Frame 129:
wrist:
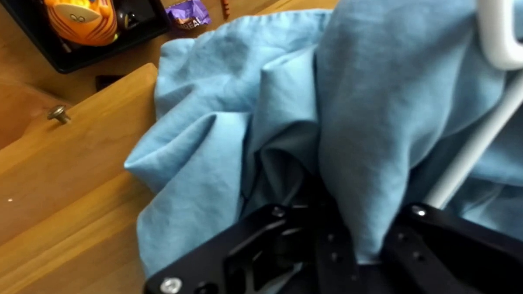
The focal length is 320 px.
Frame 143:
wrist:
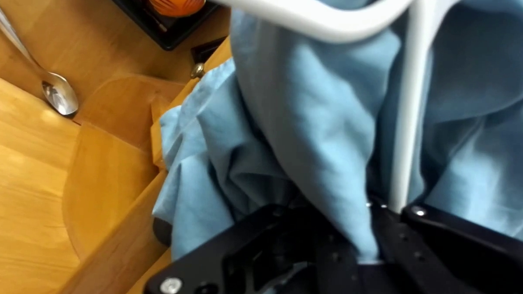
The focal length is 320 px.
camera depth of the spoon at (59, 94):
49.7 centimetres
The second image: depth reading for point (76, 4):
45.7 centimetres
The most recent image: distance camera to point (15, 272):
28.0 centimetres
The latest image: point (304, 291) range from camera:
8.4 centimetres
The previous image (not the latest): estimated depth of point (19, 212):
18.8 centimetres
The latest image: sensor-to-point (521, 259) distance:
9.1 centimetres
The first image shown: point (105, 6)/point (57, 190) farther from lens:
point (105, 6)
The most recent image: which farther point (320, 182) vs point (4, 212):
point (4, 212)
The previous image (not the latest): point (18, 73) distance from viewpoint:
48.4 centimetres
